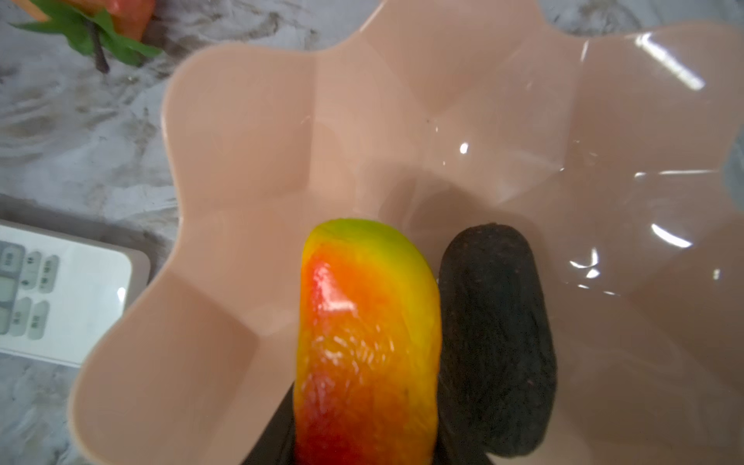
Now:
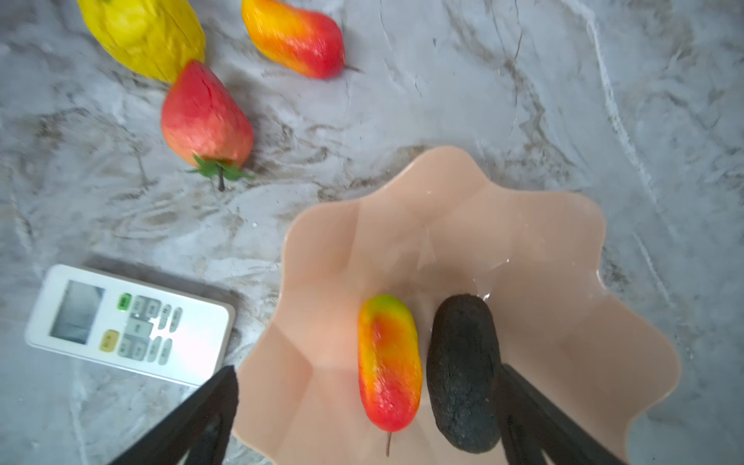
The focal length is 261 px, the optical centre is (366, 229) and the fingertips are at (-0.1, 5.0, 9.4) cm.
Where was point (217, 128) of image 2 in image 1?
out of view
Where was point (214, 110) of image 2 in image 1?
out of view
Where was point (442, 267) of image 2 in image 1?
[458, 184]
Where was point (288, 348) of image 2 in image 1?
[207, 308]
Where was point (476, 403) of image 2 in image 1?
[514, 388]
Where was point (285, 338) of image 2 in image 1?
[198, 294]
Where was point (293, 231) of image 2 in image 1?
[175, 92]
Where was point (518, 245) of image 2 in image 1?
[582, 138]
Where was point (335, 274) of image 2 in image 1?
[285, 194]
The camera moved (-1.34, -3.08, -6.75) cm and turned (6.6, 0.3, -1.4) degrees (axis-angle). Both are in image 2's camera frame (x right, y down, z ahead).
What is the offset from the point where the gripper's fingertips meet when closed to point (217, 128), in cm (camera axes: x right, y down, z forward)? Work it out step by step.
In image 1: out of view, so can't triangulate
Depth ≈ 17.5 cm
Right of the camera ≈ -10.0 cm
Down from the camera ≈ -6.4 cm
From the fingertips = (right, down, depth) - fingertips = (-10.0, -6.4, 17.5) - (-0.1, 5.0, 9.4) = (-9.9, -11.4, 8.1) cm
Between the fingers? no
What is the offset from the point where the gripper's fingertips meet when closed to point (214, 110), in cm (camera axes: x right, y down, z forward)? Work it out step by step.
In image 1: out of view, so can't triangulate
Depth ≈ 17.5 cm
Right of the camera ≈ -10.2 cm
Down from the camera ≈ -7.5 cm
From the fingertips = (right, down, depth) - fingertips = (-10.2, -7.5, 17.5) - (-0.1, 5.0, 9.4) = (-10.1, -12.5, 8.1) cm
Between the fingers? no
